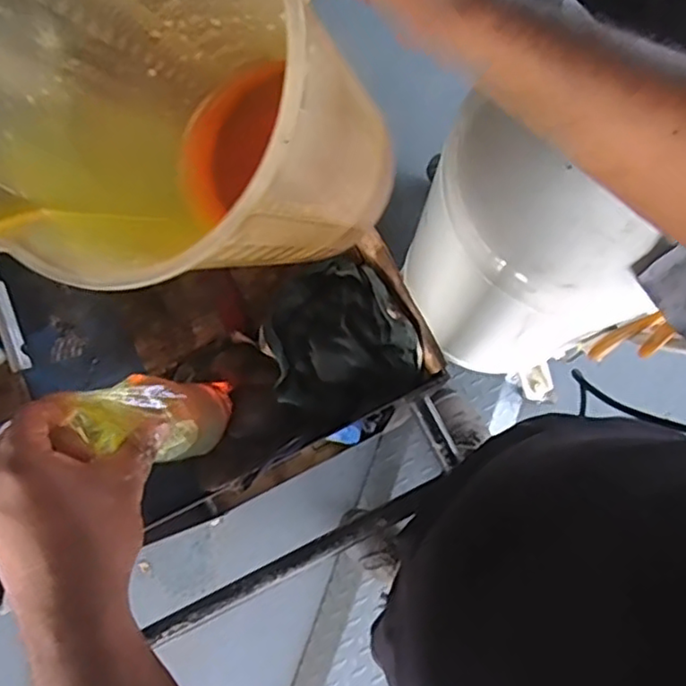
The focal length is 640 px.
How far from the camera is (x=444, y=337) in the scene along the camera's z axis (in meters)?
1.36

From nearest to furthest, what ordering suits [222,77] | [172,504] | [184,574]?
[222,77]
[172,504]
[184,574]

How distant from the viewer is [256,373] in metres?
0.62

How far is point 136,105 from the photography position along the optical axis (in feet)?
1.50

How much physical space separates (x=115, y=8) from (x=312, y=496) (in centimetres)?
116.7

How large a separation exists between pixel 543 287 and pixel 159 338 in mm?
456

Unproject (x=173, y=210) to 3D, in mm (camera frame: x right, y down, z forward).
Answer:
(-135, -105, 509)

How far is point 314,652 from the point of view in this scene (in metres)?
1.34

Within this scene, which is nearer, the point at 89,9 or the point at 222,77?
the point at 89,9

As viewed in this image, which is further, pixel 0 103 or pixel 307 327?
pixel 307 327

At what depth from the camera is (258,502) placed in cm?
143.7

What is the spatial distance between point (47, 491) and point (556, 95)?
334 mm

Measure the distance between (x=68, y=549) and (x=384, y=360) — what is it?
356mm

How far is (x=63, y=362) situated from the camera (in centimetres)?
64.5

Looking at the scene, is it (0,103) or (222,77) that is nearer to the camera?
(0,103)

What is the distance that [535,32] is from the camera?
322 millimetres

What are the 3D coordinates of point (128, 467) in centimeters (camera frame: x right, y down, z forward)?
(-12.4, 7.2, 37.0)

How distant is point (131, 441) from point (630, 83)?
13.23 inches

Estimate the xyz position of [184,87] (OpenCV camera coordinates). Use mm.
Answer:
(-121, -195, 490)

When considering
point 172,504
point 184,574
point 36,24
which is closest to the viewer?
point 36,24

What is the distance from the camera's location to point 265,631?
1.33 m

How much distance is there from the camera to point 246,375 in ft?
2.04

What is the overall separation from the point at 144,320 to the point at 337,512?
0.87 meters
